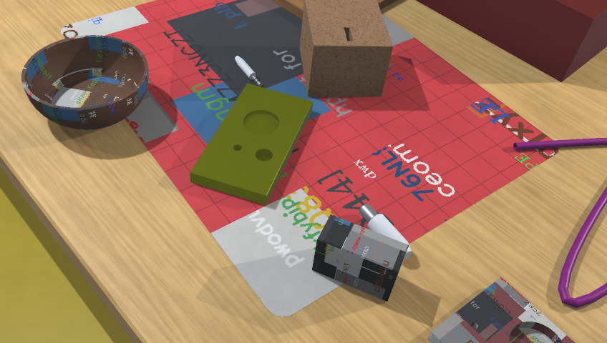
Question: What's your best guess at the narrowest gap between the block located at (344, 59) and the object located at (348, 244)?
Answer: 0.157 metres

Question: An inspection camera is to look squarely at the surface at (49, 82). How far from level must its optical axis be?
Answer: 35°

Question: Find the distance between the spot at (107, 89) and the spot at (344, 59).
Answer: 0.196 metres

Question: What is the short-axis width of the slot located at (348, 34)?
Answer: 0.005 metres

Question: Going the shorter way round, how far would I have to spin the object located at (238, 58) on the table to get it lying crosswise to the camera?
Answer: 58°

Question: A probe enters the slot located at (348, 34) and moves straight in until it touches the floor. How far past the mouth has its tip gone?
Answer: 0.008 metres

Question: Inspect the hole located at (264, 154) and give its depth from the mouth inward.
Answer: 0.008 metres

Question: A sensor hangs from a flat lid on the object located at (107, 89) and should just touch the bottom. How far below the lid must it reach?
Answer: 0.031 metres

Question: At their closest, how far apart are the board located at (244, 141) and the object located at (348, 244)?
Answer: 0.053 metres

